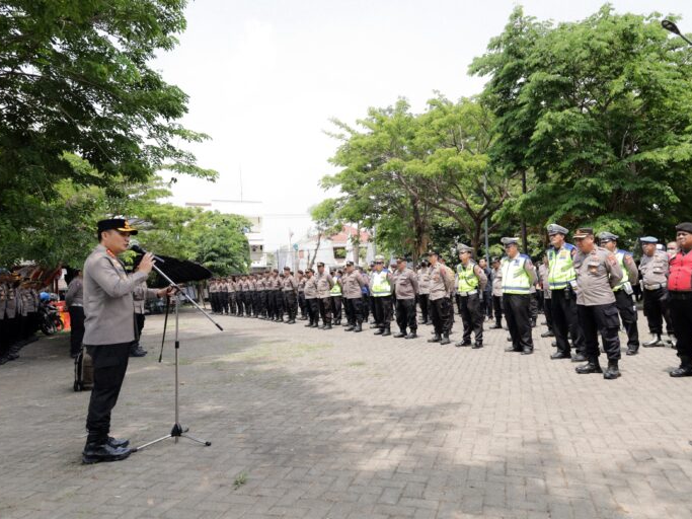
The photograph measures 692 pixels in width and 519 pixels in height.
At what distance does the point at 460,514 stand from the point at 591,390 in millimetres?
3808

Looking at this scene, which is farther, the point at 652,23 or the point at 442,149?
the point at 442,149

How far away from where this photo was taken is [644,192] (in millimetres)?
18545

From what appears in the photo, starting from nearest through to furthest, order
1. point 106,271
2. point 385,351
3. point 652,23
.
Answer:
point 106,271 < point 385,351 < point 652,23

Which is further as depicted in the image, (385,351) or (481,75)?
(481,75)

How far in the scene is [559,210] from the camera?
18.6m

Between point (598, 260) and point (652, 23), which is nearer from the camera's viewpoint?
point (598, 260)

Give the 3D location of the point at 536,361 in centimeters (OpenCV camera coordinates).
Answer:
(308, 165, 869)

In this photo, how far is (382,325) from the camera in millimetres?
14295

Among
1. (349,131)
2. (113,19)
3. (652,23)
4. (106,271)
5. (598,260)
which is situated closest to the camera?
(106,271)

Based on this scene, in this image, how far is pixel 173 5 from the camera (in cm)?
993

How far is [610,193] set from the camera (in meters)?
18.7

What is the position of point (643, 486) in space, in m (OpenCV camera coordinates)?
(1.95, 1.48, 3.51)

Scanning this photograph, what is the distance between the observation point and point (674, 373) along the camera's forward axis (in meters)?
6.84

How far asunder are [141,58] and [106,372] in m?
8.02

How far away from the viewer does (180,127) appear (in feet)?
37.0

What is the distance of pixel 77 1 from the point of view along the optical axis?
22.3ft

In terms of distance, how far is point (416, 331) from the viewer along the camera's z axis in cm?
1362

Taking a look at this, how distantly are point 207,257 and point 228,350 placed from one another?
111 feet

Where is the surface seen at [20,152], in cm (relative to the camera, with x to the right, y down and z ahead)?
(-559, -184, 945)

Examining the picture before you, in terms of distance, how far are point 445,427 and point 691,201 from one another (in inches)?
750

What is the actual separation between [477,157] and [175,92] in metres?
13.9

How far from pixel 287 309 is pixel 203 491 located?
17.6m
